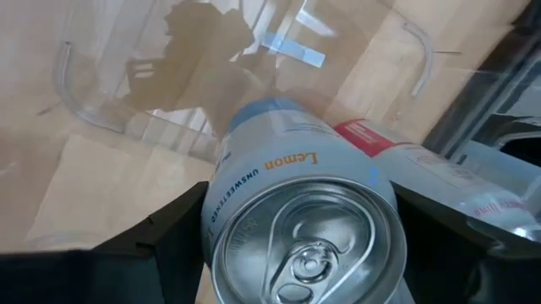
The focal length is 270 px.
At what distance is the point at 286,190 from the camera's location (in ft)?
0.209

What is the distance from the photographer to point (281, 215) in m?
0.066

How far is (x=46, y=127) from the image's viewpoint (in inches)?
6.45

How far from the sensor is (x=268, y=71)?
0.184 meters

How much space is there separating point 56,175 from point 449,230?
0.697 ft

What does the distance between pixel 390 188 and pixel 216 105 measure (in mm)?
134

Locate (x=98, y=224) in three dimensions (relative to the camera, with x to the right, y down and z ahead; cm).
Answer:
(-12.3, 5.2, 19.5)

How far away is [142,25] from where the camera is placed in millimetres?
156

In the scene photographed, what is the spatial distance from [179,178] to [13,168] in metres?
0.099

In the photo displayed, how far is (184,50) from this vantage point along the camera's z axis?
167 millimetres

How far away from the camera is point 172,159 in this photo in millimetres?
191

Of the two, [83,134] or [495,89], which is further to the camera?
[495,89]

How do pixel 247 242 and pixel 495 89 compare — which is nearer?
pixel 247 242

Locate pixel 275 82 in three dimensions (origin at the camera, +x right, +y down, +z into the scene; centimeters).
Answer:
(0.4, -4.8, 18.8)

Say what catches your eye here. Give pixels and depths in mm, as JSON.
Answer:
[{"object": "pale-blue lemon can", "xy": [301, 220], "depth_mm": 68}]

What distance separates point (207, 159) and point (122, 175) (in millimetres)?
58

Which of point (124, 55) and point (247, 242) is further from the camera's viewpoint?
point (124, 55)

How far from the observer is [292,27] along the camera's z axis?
177 mm
